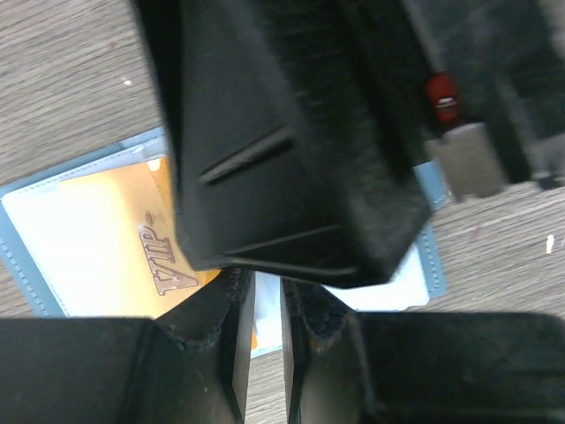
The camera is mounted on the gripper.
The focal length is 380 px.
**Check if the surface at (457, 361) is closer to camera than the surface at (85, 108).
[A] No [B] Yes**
[B]

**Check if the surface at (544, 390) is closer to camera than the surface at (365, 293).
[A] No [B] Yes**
[B]

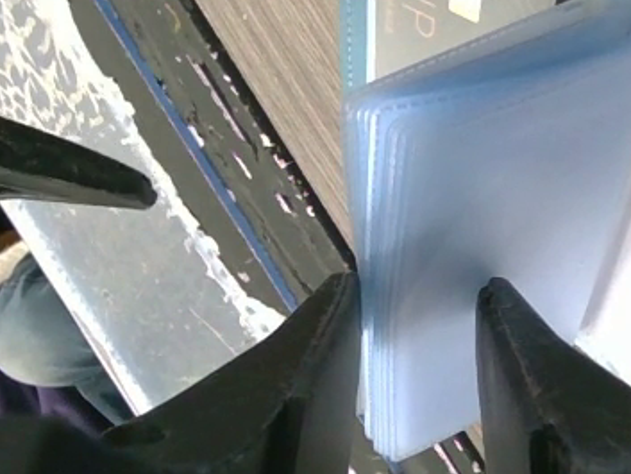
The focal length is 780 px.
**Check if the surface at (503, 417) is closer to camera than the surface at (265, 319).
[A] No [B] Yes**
[B]

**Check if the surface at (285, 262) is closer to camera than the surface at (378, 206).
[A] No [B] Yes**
[A]

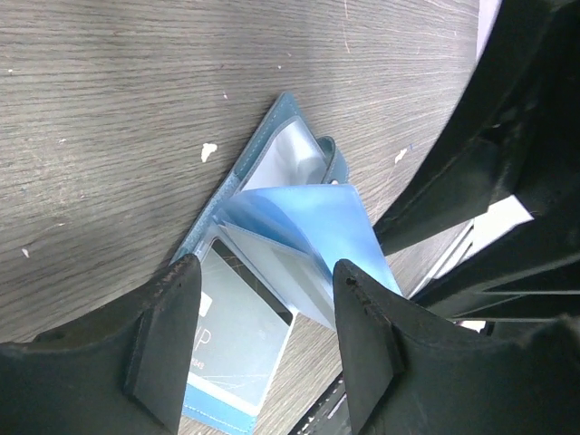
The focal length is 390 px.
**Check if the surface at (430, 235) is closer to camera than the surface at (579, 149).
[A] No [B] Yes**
[A]

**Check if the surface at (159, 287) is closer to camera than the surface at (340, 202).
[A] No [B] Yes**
[B]

